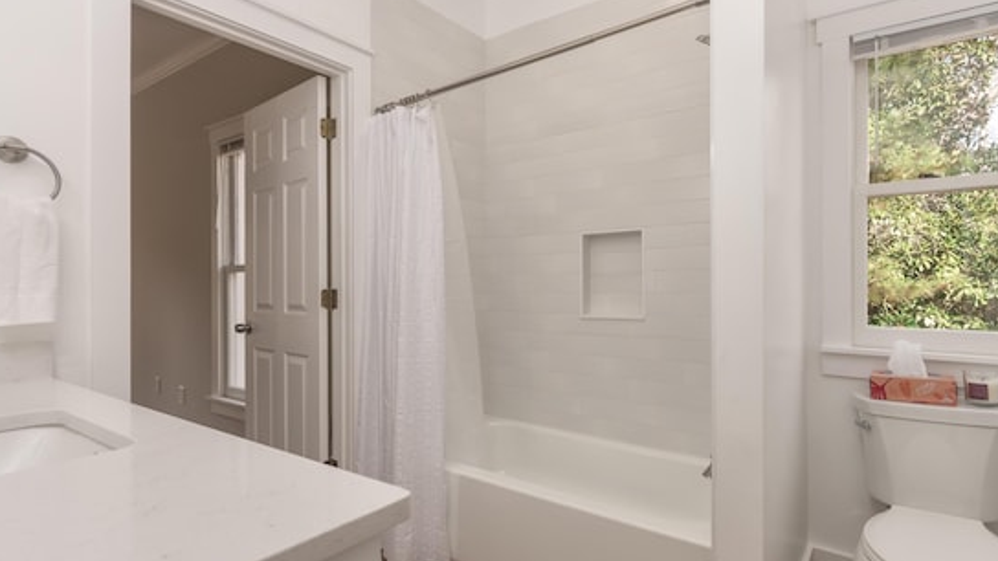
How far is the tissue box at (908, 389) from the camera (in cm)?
183.5
